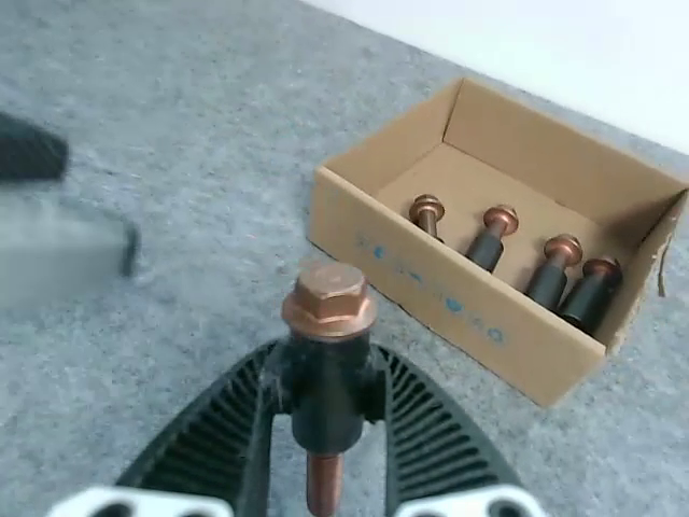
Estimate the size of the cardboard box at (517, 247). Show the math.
Real size ~ 15.7 cm
Edge pixels: (333, 158), (636, 305)
Size in pixels = sqrt((636 - 333)**2 + (305 - 158)**2) = 337 px
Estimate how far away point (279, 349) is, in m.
0.114
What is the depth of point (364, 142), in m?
0.265
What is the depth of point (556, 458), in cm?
20.7
